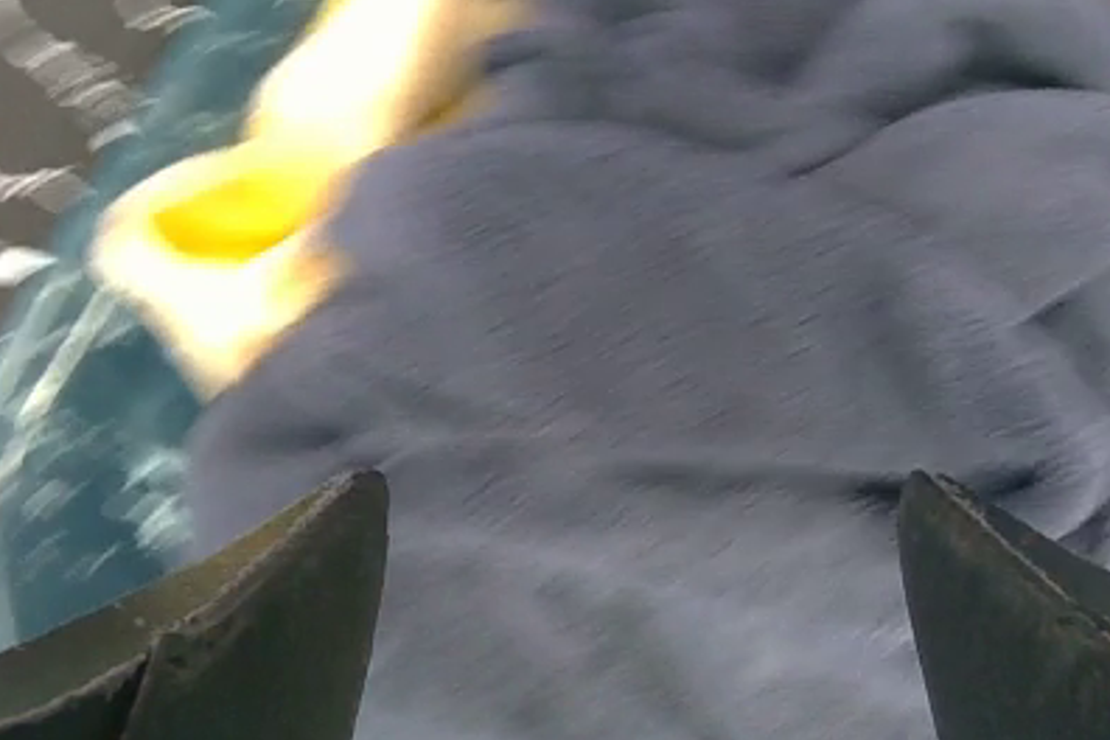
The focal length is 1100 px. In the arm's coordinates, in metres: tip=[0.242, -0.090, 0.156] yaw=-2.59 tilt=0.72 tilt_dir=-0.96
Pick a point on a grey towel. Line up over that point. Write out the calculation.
Grey towel: pixel (819, 206)
Where the gripper would land: (653, 449)
Error right in the image ≈ 0.026 m
Error up in the image ≈ 0.039 m
Image right, in the arm's axes = (cos(yaw), sin(yaw)) = (cos(-2.59), sin(-2.59)) = (-0.852, -0.524)
Image up, in the arm's axes = (-sin(yaw), cos(yaw)) = (0.524, -0.852)
Move = error right × image right + error up × image up = 0.026 × (-0.852, -0.524) + 0.039 × (0.524, -0.852) = (-0.002, -0.047) m
Target = tip + move = (0.242, -0.090) + (-0.002, -0.047) = (0.240, -0.137) m
Length of the move = √((-0.002)² + (-0.047)²) = 0.047 m
Lined up before moving (within 0.02 m)? 0.047 ≥ 0.02, so no
